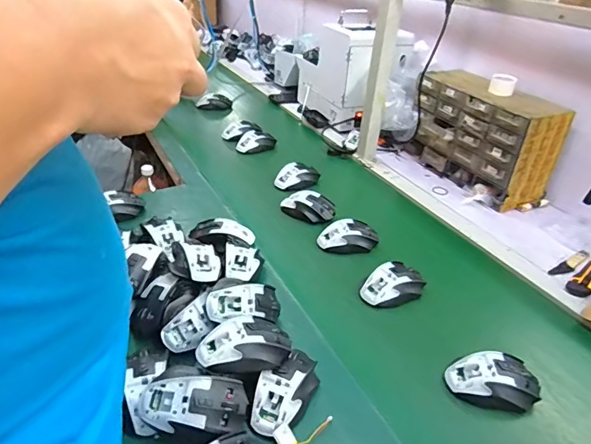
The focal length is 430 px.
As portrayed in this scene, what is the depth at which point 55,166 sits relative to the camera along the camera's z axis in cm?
31.6

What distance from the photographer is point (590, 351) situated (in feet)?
2.347

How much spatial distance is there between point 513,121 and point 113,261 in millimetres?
843

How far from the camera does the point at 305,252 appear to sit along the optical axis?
31.90 inches

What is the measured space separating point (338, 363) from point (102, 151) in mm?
1147

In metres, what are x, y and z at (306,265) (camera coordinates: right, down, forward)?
(0.020, 0.078, 0.774)

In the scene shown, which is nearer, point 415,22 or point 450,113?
point 450,113

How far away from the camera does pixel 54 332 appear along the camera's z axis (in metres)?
0.310

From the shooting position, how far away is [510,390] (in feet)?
1.834

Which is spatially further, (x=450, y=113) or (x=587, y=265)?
(x=450, y=113)

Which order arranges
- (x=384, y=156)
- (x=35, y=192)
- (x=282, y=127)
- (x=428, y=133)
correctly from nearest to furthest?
1. (x=35, y=192)
2. (x=428, y=133)
3. (x=384, y=156)
4. (x=282, y=127)

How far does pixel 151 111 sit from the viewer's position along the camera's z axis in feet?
0.827

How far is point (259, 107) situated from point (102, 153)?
578 mm

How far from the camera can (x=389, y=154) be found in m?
1.217

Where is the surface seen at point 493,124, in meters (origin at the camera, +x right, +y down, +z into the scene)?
(0.434, -0.213, 0.945)

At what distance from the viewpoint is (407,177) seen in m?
1.108

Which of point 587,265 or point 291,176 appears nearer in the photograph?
point 587,265

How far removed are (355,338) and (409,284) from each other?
0.138 meters

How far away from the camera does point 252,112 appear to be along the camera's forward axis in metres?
1.615

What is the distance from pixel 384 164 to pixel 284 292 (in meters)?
0.594

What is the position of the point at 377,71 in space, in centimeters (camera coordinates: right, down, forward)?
(20.1, -36.9, 105.7)

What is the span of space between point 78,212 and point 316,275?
18.82 inches

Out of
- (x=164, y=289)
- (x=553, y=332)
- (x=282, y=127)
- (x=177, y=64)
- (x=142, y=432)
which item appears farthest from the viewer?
(x=282, y=127)
